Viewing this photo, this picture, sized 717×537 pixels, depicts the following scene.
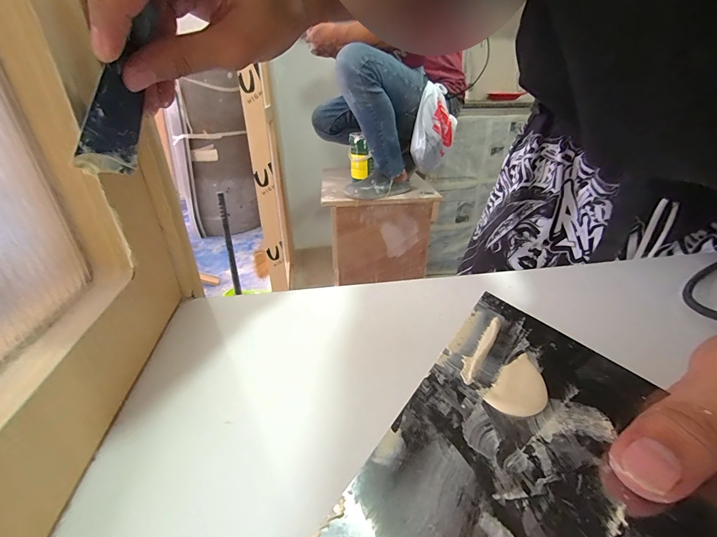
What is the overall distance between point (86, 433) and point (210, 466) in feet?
0.20

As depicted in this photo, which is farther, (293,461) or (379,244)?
(379,244)

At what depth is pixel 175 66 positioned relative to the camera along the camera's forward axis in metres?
0.18

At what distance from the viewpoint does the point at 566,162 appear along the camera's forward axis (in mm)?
426

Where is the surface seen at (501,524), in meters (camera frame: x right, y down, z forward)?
(0.035, 0.064, 0.080)

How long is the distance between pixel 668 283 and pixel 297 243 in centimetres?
225.6

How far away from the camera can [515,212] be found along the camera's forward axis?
49.0 cm

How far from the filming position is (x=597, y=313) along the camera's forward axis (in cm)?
24.3

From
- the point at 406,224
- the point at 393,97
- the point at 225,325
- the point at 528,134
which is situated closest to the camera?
the point at 225,325

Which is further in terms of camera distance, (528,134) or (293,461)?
(528,134)

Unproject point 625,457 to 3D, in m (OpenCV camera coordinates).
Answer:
(0.080, 0.057, 0.096)

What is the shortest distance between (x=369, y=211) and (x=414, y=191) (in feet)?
0.70

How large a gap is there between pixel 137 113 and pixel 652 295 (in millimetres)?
398

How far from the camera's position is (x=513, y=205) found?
1.600 ft

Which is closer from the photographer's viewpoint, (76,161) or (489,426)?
(489,426)

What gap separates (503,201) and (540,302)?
0.29m

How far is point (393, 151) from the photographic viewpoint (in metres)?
1.18

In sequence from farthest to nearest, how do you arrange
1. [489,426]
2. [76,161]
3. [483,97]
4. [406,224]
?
[483,97]
[406,224]
[76,161]
[489,426]

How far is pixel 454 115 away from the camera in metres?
1.21

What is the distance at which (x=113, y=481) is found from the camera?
5.66 inches

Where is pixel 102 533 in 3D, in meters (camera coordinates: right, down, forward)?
(-0.103, 0.106, 0.128)

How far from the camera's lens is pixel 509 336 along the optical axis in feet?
0.49

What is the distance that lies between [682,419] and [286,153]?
211.2 cm
